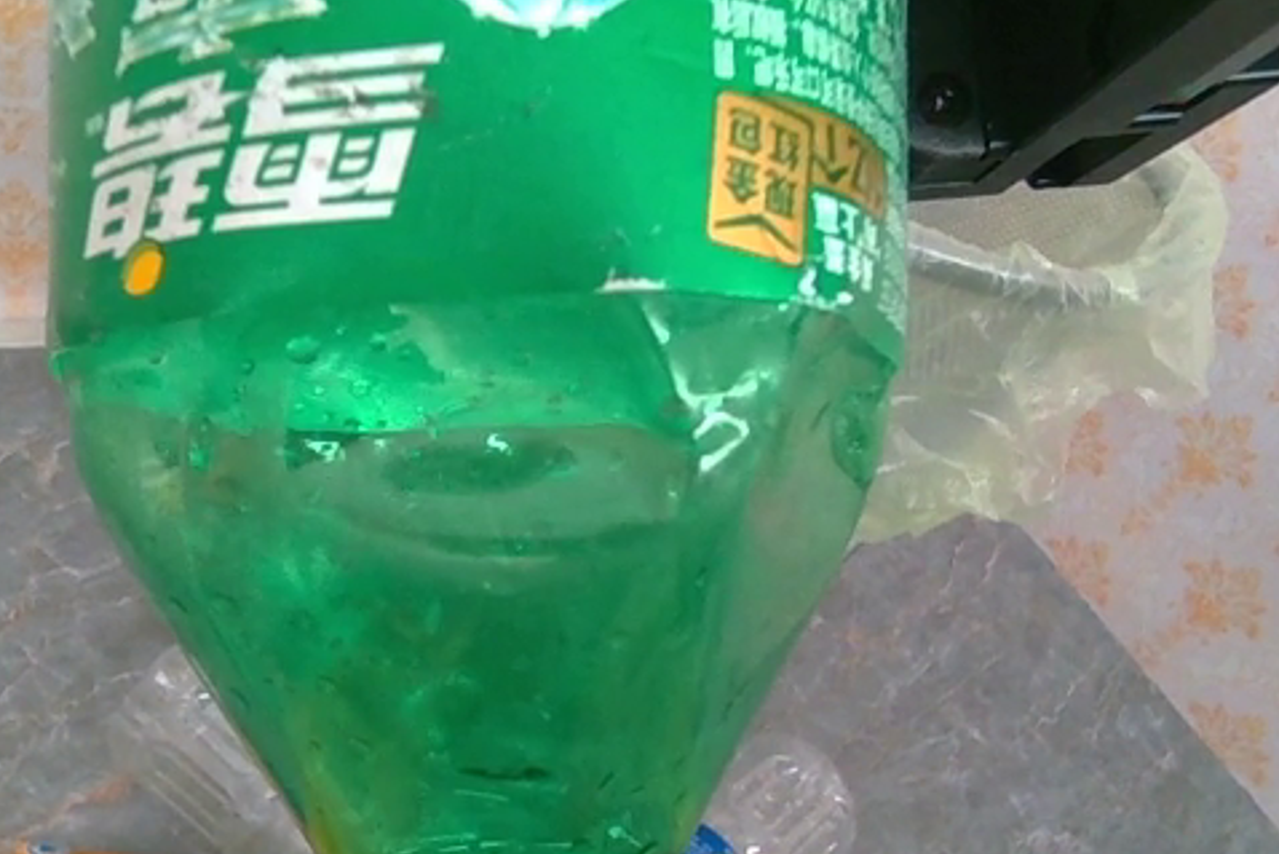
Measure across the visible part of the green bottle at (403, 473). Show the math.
True size: about 5.8 cm
Edge pixels: (84, 473), (873, 473)
Size in the image = 873 - 84 = 789 px
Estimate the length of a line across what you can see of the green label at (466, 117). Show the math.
True size: about 6.0 cm
Edge pixels: (54, 117), (903, 117)
Size in the image = 903 - 54 = 849 px
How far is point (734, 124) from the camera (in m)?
0.062
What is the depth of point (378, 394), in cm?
6.2
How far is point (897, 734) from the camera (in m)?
0.544
